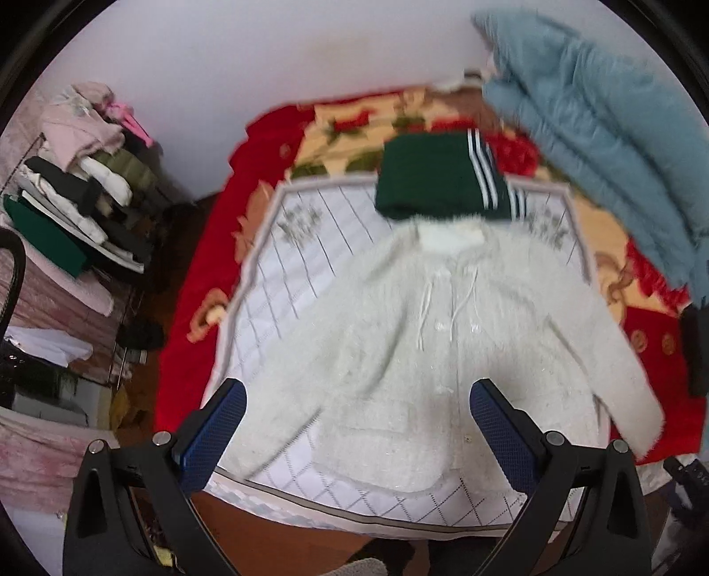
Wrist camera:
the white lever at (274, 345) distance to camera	White lever not found
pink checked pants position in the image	Not visible
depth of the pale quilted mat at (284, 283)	61.3 cm
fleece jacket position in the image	(442, 336)
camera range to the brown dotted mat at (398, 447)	No brown dotted mat in this image
